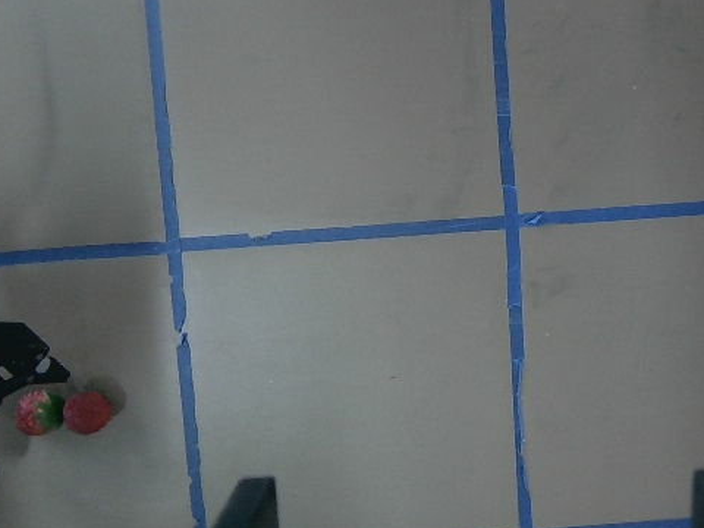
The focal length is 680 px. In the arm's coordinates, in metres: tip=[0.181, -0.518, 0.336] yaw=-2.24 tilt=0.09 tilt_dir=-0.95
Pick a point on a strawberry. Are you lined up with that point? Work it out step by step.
Strawberry: at (40, 407)
Where the gripper would land: (440, 314)
Error right in the picture ≈ -0.279 m
Error up in the picture ≈ -0.056 m
Picture right, in the arm's axes = (cos(yaw), sin(yaw)) = (cos(-2.24), sin(-2.24)) = (-0.620, -0.784)
Picture up, in the arm's axes = (-sin(yaw), cos(yaw)) = (0.784, -0.620)
Move = error right * picture right + error up * picture up = -0.279 * (-0.620, -0.784) + (-0.056) * (0.784, -0.620) = (0.129, 0.253) m
Target = tip + move = (0.181, -0.518) + (0.129, 0.253) = (0.310, -0.265) m
Distance to move = sqrt(0.129^2 + 0.253^2) = 0.284 m
Lined up (within 0.02 m)? 0.284 >= 0.02, so no
